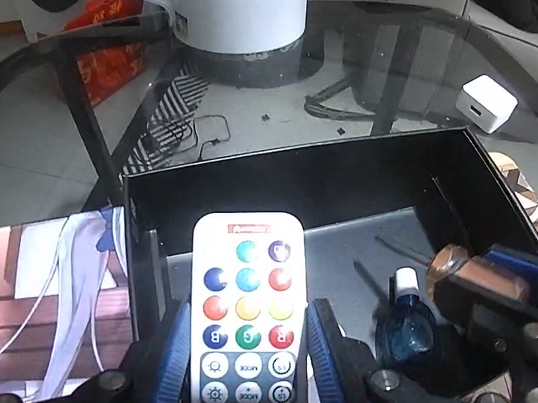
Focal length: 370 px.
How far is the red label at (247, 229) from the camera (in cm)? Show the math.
Real span ≈ 1.5 cm
Edges: (228, 229), (270, 229)
Apparent span = 270 − 228 = 42 px
Depth = focal length × real span ÷ apparent span = 370 × 1.5 ÷ 42 = 13.2 cm
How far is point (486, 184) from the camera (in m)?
0.159
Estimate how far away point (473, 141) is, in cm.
16.5
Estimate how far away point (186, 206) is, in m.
0.171
